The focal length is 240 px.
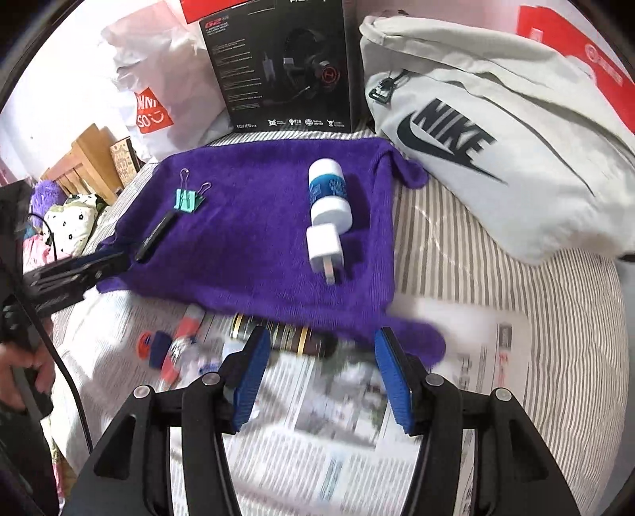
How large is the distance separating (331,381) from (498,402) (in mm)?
127

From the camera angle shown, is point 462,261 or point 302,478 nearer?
point 302,478

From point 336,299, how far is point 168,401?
0.146m

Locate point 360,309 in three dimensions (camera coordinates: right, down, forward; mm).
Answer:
(24, 25, 150)

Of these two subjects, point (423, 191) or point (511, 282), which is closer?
point (511, 282)

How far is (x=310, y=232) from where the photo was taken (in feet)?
0.650

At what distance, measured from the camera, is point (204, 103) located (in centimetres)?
29.9

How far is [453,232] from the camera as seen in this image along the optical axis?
220 millimetres

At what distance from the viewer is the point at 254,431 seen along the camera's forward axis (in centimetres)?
14.9

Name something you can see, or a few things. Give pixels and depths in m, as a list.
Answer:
- white charger plug (324, 248): 0.186 m
- dark bottle (290, 337): 0.175 m
- grey Nike bag (496, 159): 0.155 m
- white-and-blue tube (330, 195): 0.204 m
- black headset box (282, 68): 0.249 m
- clip (187, 199): 0.263 m

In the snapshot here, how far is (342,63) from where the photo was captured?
22.9 centimetres

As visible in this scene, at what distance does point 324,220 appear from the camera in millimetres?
206

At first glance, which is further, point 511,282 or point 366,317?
point 511,282

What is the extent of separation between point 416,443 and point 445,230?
0.196m

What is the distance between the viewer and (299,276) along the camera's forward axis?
0.679ft

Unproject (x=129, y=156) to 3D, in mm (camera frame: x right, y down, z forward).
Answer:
(-627, -371, 541)

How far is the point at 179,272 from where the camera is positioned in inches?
8.87

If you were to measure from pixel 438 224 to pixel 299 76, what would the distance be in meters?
0.270
